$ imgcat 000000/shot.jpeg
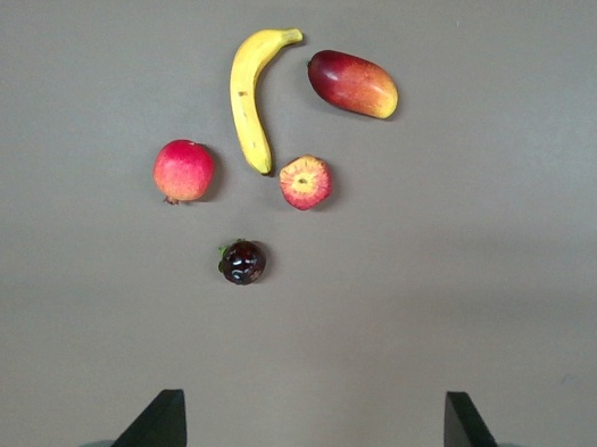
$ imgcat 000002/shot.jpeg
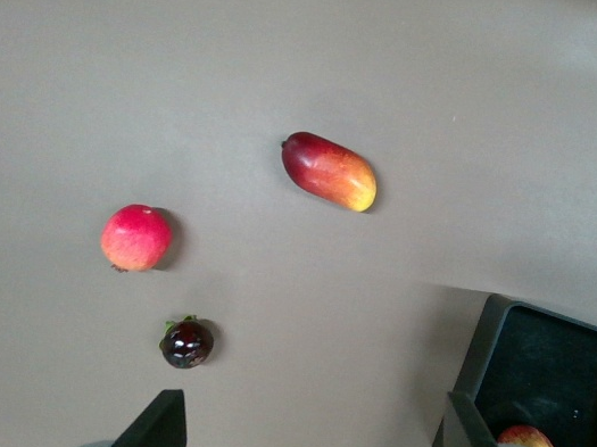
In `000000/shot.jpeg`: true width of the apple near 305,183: 6.6 cm
